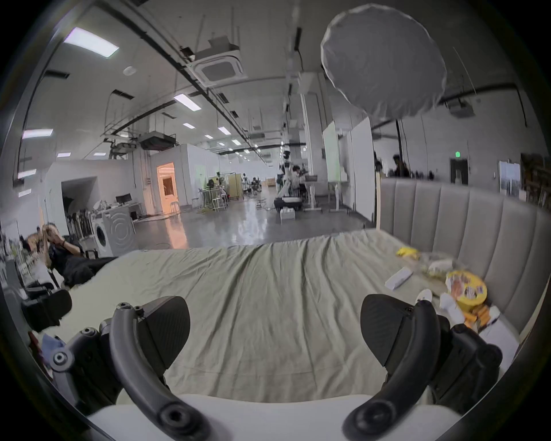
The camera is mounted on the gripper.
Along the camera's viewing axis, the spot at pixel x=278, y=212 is 4133 millimeters out.
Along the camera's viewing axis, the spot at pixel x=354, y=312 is 398 millimeters out.
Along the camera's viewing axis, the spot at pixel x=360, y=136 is 2475 millimeters out.
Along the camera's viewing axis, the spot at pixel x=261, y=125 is 6969 millimeters out.
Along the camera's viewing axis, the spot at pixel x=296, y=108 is 5898 millimeters out.
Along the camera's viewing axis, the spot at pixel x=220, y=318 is 425 millimeters out.
